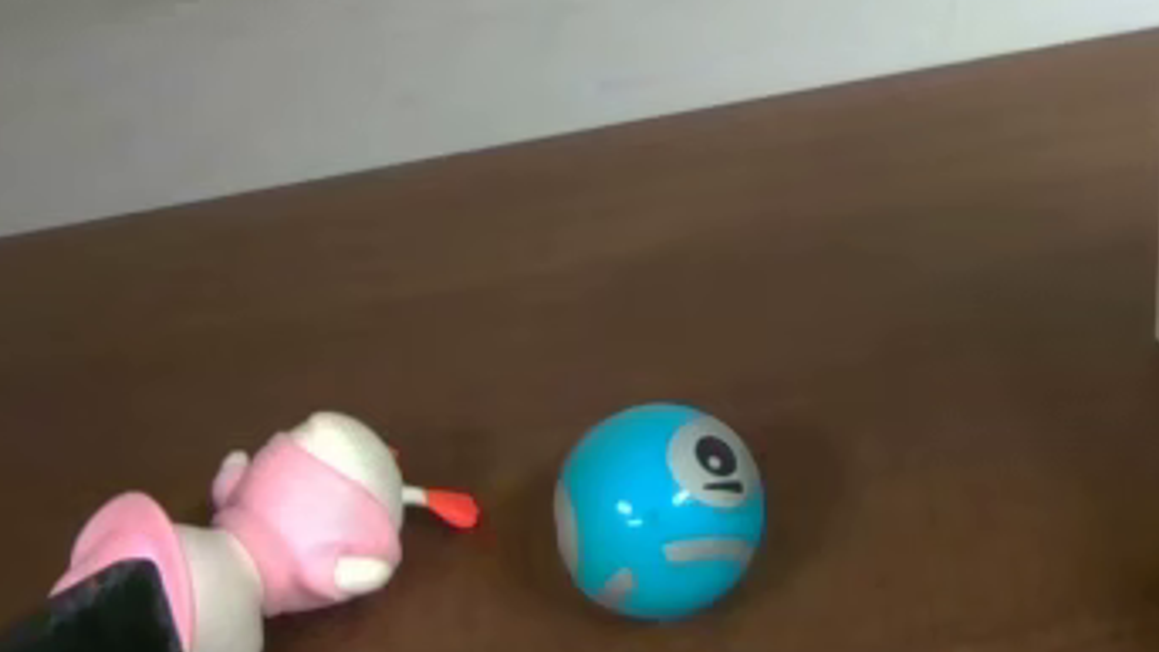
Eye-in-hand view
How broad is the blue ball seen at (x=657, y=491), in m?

0.056 meters

